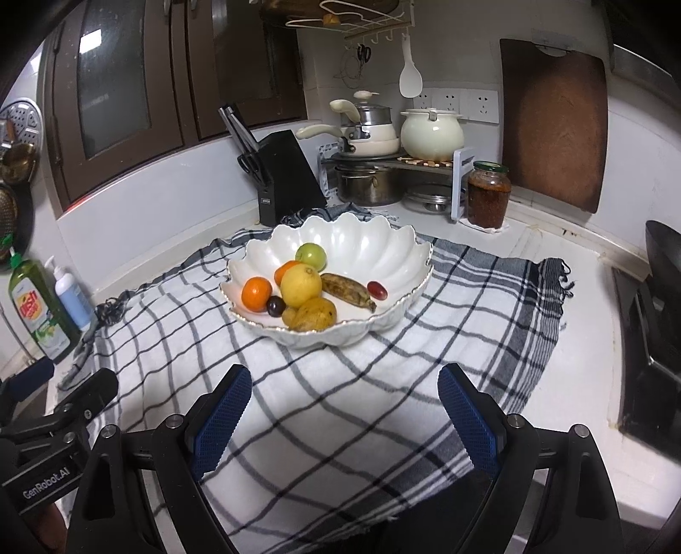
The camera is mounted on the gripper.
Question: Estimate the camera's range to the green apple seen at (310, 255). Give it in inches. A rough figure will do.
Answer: 15 inches.

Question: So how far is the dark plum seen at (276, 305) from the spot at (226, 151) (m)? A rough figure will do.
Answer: 0.47 meters.

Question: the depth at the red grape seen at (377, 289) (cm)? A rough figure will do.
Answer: 34 centimeters.

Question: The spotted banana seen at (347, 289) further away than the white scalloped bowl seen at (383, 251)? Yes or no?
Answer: No.

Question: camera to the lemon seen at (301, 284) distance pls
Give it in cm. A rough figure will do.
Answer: 31 centimeters.

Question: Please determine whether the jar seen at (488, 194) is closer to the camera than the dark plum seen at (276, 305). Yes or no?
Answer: No.

